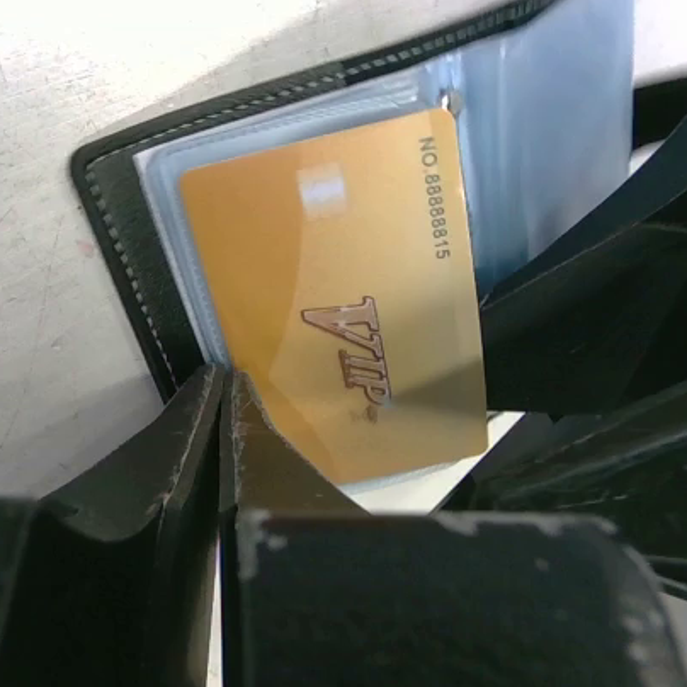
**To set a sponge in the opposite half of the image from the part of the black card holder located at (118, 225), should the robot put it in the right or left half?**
right

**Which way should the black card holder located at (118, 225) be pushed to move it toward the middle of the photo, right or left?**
right

